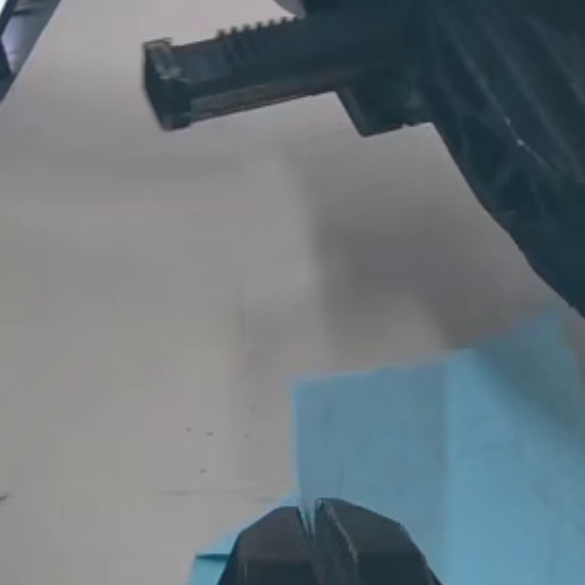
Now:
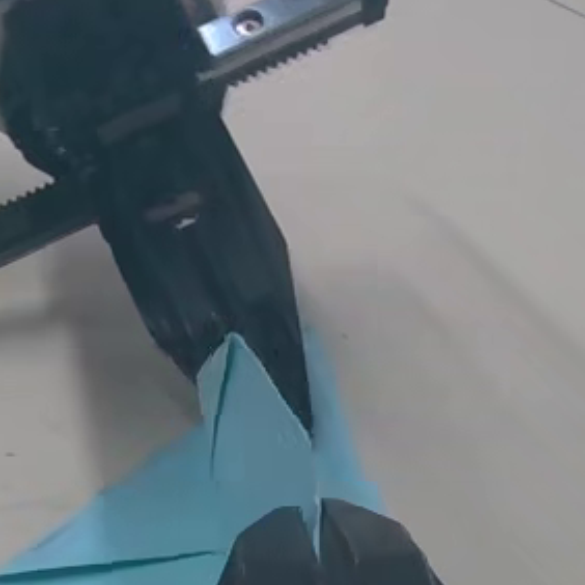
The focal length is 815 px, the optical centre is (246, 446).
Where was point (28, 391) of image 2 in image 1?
[233, 357]
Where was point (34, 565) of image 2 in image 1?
hidden
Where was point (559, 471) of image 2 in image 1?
out of view
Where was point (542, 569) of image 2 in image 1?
out of view
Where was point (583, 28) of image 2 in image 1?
out of view
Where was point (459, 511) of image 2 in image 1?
out of view
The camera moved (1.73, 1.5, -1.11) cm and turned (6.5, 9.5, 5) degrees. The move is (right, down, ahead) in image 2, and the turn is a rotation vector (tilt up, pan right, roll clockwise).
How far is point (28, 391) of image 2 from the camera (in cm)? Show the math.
Same point in image 1: (233, 357)
Lens distortion: small
With the camera's turn undone = (233, 357) rotated by (-6.5, -9.5, -5) degrees = (93, 457)
Shift in y = 457 - 391 = 66 px
Pixels from centre = 457 - 446 = 11 px
Depth = (focal length * move down - pixels from centre * move ahead) / shift = (815 * 1.5 - 11 * (-1.11)) / 66 = (1222.5 - (-12.21)) / 66 = 1234.71 / 66 = 18.7 cm
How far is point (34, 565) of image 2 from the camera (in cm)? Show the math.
Same point in image 1: hidden, so can't triangulate
Depth ≈ 14.8 cm
